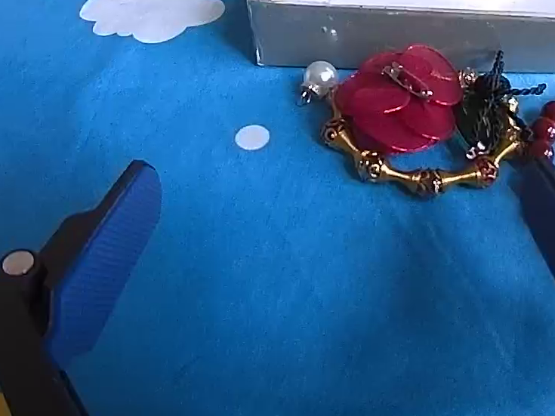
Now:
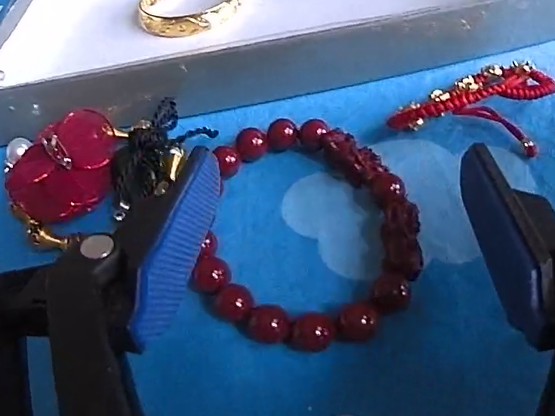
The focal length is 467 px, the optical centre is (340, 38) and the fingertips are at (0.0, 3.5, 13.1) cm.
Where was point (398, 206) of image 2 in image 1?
out of view
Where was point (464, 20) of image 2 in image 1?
out of view
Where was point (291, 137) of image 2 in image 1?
out of view
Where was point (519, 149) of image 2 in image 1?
out of view
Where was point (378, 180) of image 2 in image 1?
out of view
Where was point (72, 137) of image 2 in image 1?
[418, 71]
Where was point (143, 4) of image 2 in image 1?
out of view
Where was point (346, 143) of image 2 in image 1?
out of view
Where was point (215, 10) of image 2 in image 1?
out of view
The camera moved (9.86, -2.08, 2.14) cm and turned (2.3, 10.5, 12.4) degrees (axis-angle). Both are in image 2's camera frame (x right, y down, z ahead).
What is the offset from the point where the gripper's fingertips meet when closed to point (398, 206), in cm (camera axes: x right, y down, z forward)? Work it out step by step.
Match in image 1: out of view, so can't triangulate
Estimated depth ≈ 13.5 cm
Right of the camera ≈ 1.8 cm
Down from the camera ≈ 5.1 cm
Offset = (right, down, depth) - fingertips = (1.8, 5.1, 13.5) - (0.0, 3.5, 13.1) = (1.8, 1.6, 0.4) cm
Between the fingers? maybe
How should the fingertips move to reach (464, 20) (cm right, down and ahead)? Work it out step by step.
Match in image 1: out of view, so can't triangulate
Estimated depth ≈ 18.8 cm
Right of the camera = (x - centre x) · depth / focal length = (464 - 340) · 18.8 / 467 = 5.0 cm
Down from the camera = (y - centre y) · depth / focal length = (20 - 38) · 18.8 / 467 = -0.7 cm
Offset = (right, down, depth) - fingertips = (5.0, -0.7, 18.8) - (0.0, 3.5, 13.1) = (5.0, -4.2, 5.7) cm
Between the fingers? no
